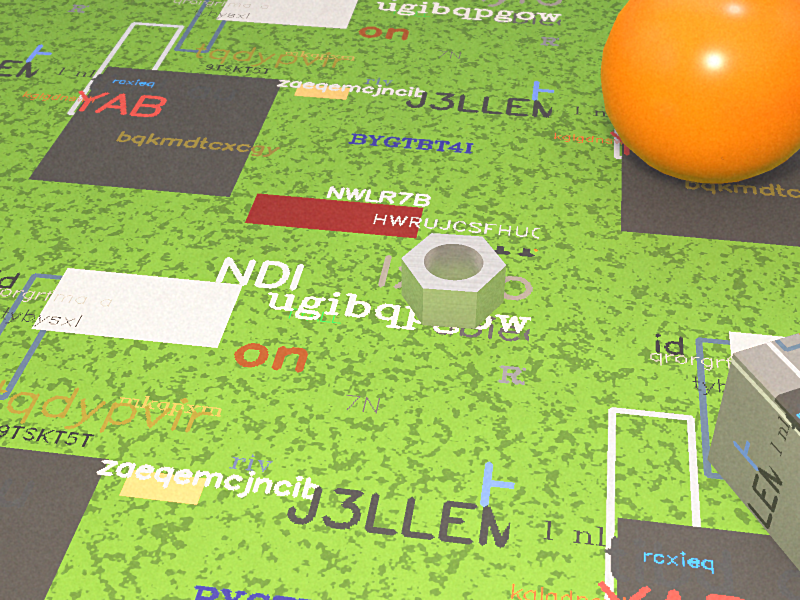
<question>Is the spot at <149, 187> or the nut at <453, 295> the nearer one? Return JSON.</question>
<answer>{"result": "nut at <453, 295>"}</answer>
<question>I'd like the distance from the camera to the spot at <560, 457>. In mm, please. Return JSON.</question>
<answer>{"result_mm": 294}</answer>
<question>Quick check: how far is the nut at <453, 295> from the spot at <600, 102> in mm? Return JSON.</question>
<answer>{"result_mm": 138}</answer>
